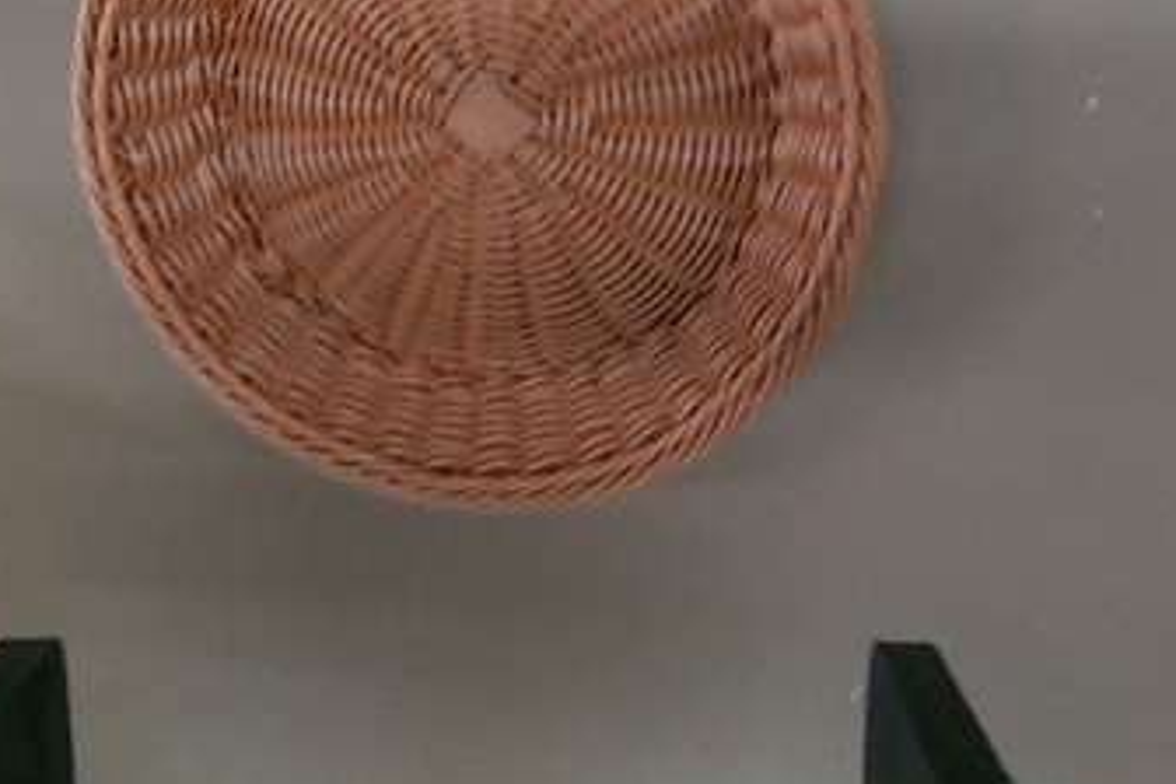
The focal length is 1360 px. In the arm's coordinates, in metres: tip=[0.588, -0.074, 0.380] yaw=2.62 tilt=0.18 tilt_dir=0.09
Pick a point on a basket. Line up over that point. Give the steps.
Basket: at (481, 68)
Spot straight below the gripper: (681, 112)
Error right in the image ≈ -0.075 m
Error up in the image ≈ 0.017 m
Image right, in the arm's axes = (cos(yaw), sin(yaw)) = (cos(2.62), sin(2.62)) = (-0.867, 0.498)
Image up, in the arm's axes = (-sin(yaw), cos(yaw)) = (-0.498, -0.867)
Move = error right × image right + error up × image up = -0.075 × (-0.867, 0.498) + 0.017 × (-0.498, -0.867) = (0.057, -0.052) m
New position = tip + move = (0.588, -0.074) + (0.057, -0.052) = (0.645, -0.126) m
Distance to move = √(0.057² + (-0.052)²) = 0.077 m
Lined up to begin with (within 0.02 m)? 0.077 ≥ 0.02, so no
